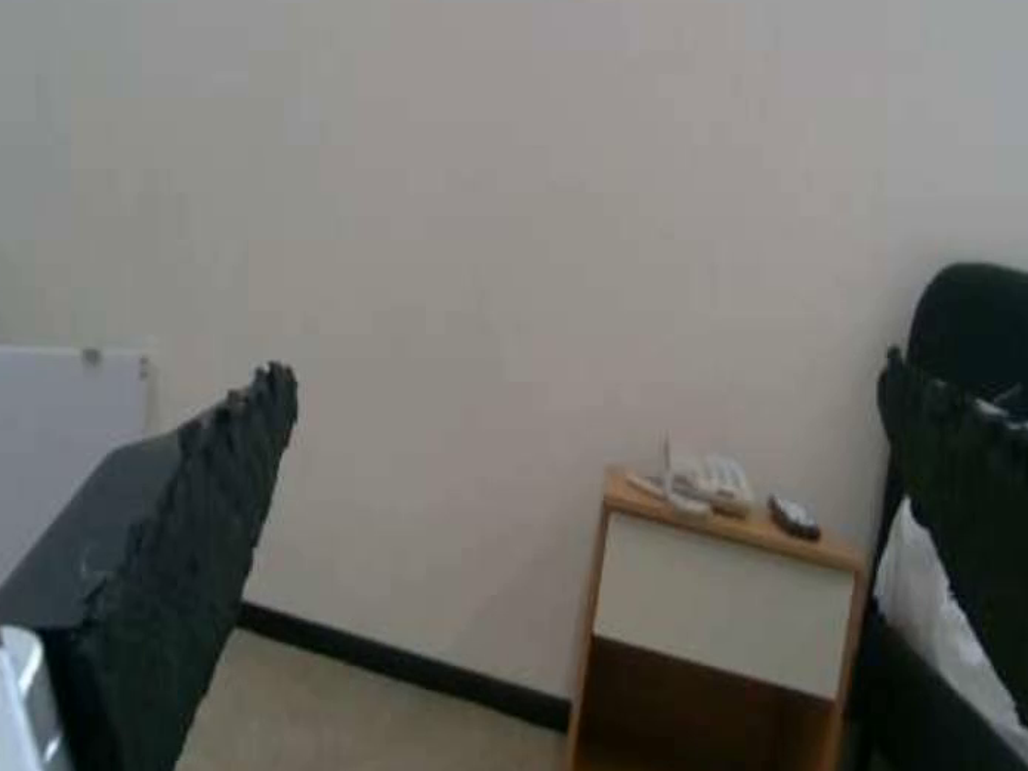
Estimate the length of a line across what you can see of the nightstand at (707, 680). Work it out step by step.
Actual size ≈ 43.9 cm
Edges: (580, 660), (844, 702)
Size in the image = √((844 − 580)² + (702 − 660)²) = 267 px
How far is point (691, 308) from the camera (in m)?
1.40
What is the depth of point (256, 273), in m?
1.51
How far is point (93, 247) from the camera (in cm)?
155.3
